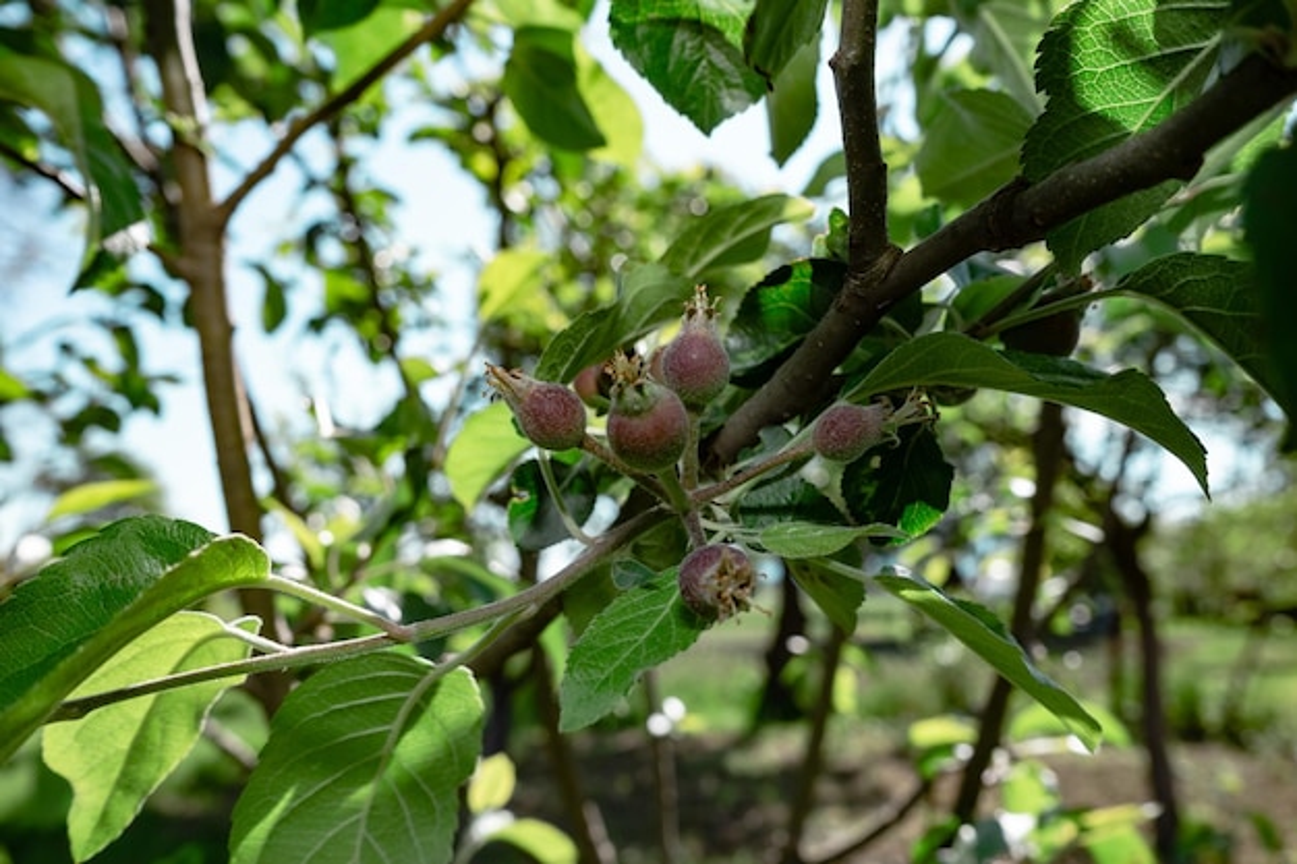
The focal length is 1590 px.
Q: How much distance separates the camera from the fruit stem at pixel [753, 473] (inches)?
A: 12.9 in.
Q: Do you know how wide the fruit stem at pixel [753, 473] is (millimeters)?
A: 3 mm.
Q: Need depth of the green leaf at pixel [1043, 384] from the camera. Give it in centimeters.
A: 31.3 cm.
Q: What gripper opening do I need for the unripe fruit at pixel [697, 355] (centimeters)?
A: 1.4 cm.
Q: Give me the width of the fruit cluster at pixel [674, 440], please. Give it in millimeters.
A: 78 mm.
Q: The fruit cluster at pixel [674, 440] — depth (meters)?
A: 0.315 m.
